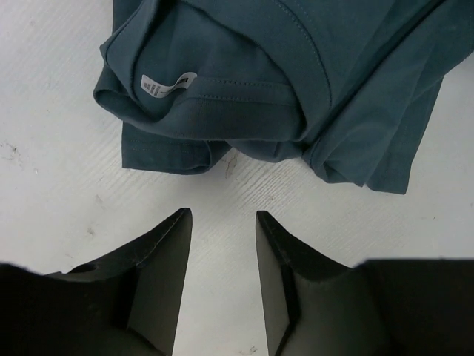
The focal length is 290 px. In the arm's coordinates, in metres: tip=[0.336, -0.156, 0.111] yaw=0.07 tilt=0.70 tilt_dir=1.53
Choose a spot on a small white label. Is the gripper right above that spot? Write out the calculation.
Small white label: pixel (158, 90)
Spot straight below the gripper: (217, 183)
Gap right in the picture ≈ -0.035 m
Gap up in the picture ≈ 0.066 m
Picture right, in the arm's axes = (cos(yaw), sin(yaw)) = (cos(0.07), sin(0.07)) = (0.998, 0.070)
Picture up, in the arm's axes = (-sin(yaw), cos(yaw)) = (-0.070, 0.998)
Move = gap right × picture right + gap up × picture up = -0.035 × (0.998, 0.070) + 0.066 × (-0.070, 0.998) = (-0.040, 0.063) m
New position = tip + move = (0.336, -0.156) + (-0.040, 0.063) = (0.296, -0.093) m
Distance to move = √((-0.040)² + 0.063²) = 0.075 m
Lined up (within 0.02 m)? 0.075 ≥ 0.02, so no
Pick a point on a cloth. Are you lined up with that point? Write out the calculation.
Cloth: pixel (329, 83)
Spot straight below the gripper: (217, 183)
Gap right in the picture ≈ 0.060 m
Gap up in the picture ≈ 0.069 m
Picture right, in the arm's axes = (cos(yaw), sin(yaw)) = (cos(0.07), sin(0.07)) = (0.998, 0.070)
Picture up, in the arm's axes = (-sin(yaw), cos(yaw)) = (-0.070, 0.998)
Move = gap right × picture right + gap up × picture up = 0.060 × (0.998, 0.070) + 0.069 × (-0.070, 0.998) = (0.055, 0.073) m
New position = tip + move = (0.336, -0.156) + (0.055, 0.073) = (0.391, -0.083) m
Distance to move = √(0.055² + 0.073²) = 0.091 m
Lined up (within 0.02 m)? 0.091 ≥ 0.02, so no
